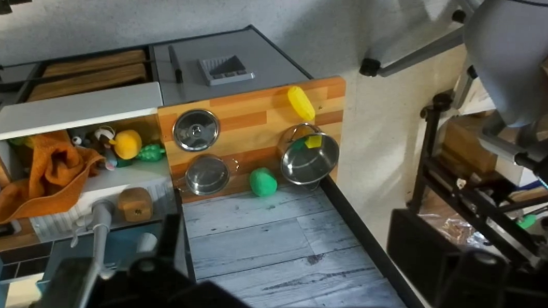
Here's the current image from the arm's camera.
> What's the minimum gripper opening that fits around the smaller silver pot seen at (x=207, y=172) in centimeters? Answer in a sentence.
The width of the smaller silver pot seen at (x=207, y=172) is 10 centimeters.
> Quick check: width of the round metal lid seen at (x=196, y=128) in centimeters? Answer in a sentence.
The round metal lid seen at (x=196, y=128) has a width of 10 centimeters.
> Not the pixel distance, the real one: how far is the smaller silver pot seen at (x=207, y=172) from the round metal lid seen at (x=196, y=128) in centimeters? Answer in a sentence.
Measured in 3D, the distance from the smaller silver pot seen at (x=207, y=172) to the round metal lid seen at (x=196, y=128) is 10 centimeters.
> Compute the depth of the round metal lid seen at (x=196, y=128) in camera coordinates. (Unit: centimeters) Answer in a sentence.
Measured from the camera, the round metal lid seen at (x=196, y=128) is 78 centimeters away.
